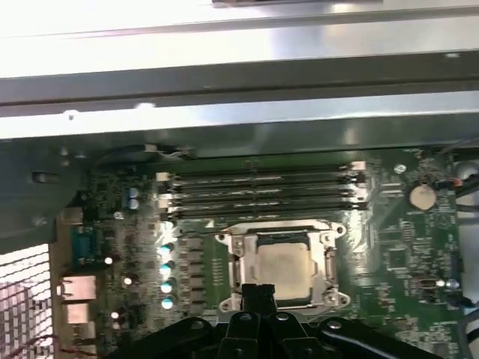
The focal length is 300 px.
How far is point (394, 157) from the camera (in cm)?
23.7
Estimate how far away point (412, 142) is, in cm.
21.9
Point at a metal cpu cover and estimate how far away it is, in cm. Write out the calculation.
Position in the image: (290, 254)
Edge pixels: (230, 272), (335, 266)
Apparent size = √((335 - 230)² + (272 - 266)²) = 105 px
Actual size ≈ 8.2 cm
Distance = focal length · actual size / apparent size = 300 · 8.2 / 105 = 23.4 cm
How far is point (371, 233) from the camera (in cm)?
23.6
